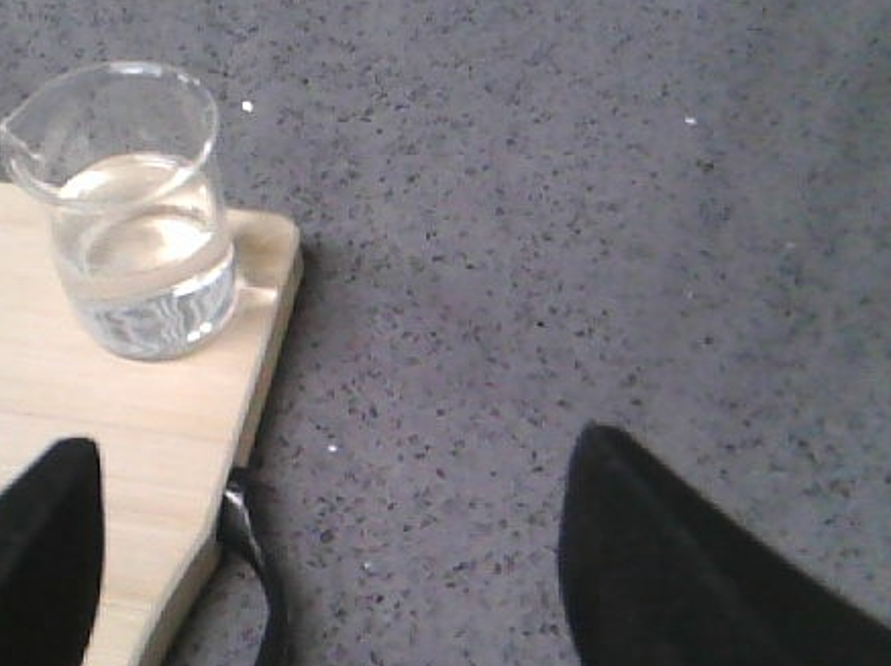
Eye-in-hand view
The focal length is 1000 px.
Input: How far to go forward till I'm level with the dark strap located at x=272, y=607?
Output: approximately 7.6 cm
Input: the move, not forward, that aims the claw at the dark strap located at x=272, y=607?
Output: left by 1.6 cm / down by 8.2 cm
